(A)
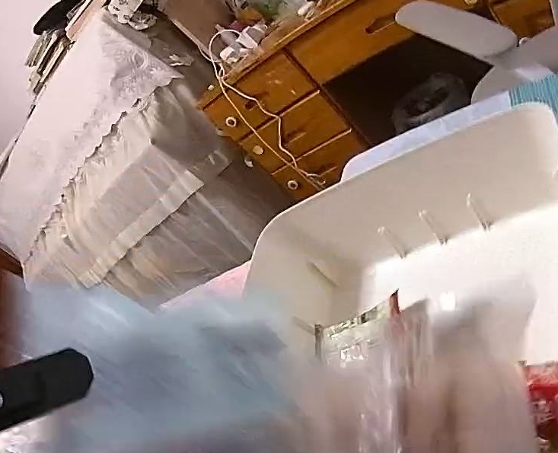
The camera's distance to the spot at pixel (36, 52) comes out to 1.56 m.
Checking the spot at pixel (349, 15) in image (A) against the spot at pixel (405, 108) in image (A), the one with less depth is the spot at pixel (349, 15) in image (A).
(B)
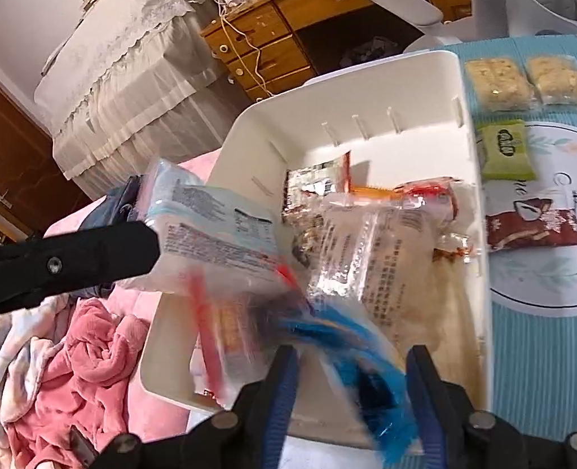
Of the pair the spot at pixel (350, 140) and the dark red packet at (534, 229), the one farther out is the spot at pixel (350, 140).
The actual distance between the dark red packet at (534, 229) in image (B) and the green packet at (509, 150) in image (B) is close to 0.08 m.
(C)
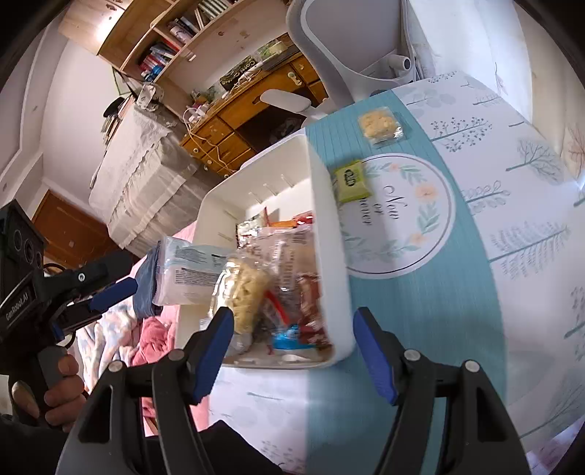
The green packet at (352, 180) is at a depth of 0.31 m.
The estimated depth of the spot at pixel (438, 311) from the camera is 0.19 m.
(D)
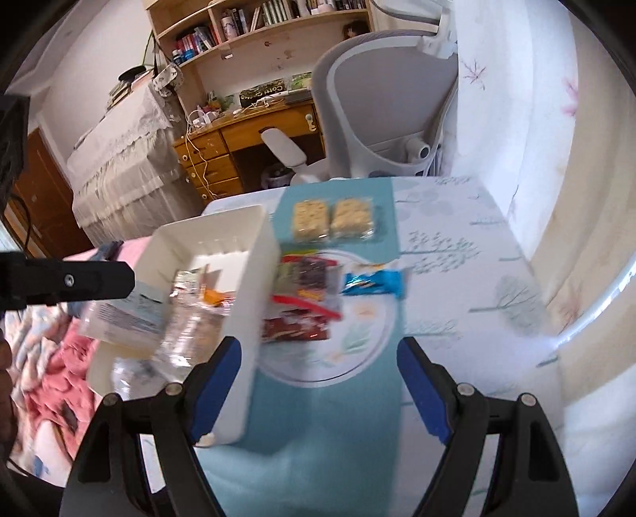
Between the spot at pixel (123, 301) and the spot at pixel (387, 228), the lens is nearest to the spot at pixel (123, 301).
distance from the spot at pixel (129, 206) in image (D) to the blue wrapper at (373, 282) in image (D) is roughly 1.79 m
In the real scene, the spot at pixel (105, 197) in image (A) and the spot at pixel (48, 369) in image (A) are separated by 1.59 m, point to point.
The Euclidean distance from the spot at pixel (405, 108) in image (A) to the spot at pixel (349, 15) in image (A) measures 0.55 m.
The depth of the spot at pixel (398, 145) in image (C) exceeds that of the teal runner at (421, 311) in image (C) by 0.10 m.
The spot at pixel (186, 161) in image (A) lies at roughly 1.46 m from the camera.
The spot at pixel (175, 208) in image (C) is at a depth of 1.54 m.
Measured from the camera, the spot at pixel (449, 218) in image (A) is 0.34 m away.
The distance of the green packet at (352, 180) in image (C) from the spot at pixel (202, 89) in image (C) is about 1.69 m.
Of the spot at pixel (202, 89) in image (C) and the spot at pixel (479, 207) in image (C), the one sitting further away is the spot at pixel (202, 89) in image (C).
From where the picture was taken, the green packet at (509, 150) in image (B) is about 0.25 m away.
